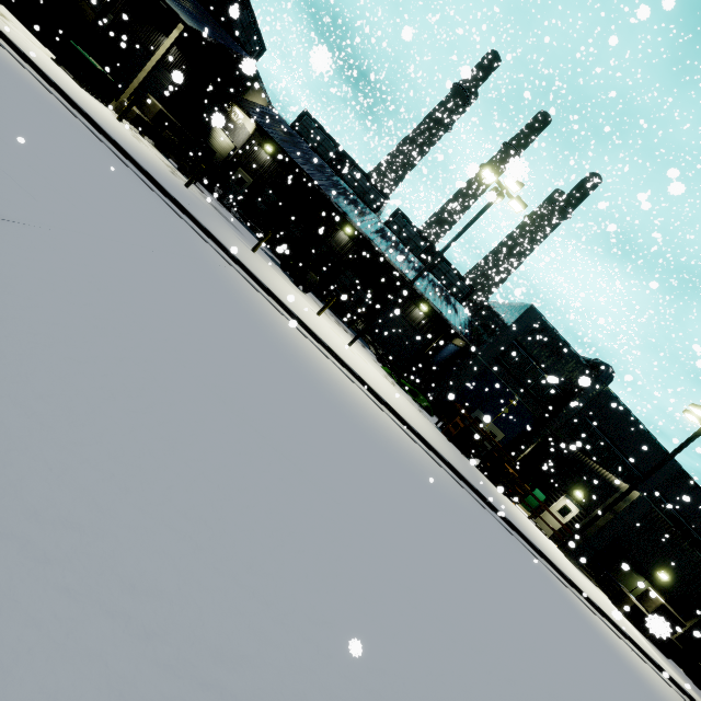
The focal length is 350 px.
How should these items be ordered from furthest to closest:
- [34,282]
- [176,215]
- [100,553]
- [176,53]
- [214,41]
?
[176,53] → [214,41] → [176,215] → [34,282] → [100,553]

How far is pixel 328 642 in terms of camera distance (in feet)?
8.84

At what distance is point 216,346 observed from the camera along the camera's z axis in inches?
212

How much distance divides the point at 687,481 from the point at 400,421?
28.5 m

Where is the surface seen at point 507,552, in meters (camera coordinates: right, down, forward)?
(4.46, 5.73, 9.95)

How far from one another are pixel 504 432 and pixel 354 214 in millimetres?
19426

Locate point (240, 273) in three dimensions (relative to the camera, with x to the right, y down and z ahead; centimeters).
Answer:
(-348, -244, 1109)

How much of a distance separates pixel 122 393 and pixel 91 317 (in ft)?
3.55

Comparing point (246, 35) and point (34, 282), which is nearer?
point (34, 282)

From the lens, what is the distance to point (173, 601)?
2057 millimetres

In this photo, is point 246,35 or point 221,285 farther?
point 246,35

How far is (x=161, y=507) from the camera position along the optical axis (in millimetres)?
2479

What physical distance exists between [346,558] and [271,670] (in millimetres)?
1630

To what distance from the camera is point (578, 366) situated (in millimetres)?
24922

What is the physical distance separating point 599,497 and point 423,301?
18.8 metres

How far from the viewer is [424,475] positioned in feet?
30.6

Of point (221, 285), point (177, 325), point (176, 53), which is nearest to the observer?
point (177, 325)

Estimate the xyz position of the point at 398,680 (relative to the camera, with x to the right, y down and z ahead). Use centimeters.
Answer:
(40, 278, 295)

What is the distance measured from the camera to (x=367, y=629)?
3146mm

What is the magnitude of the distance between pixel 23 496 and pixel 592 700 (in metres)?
9.01

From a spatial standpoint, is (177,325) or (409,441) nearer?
(177,325)

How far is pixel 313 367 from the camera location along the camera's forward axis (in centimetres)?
913

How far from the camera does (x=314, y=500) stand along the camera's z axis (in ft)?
13.6
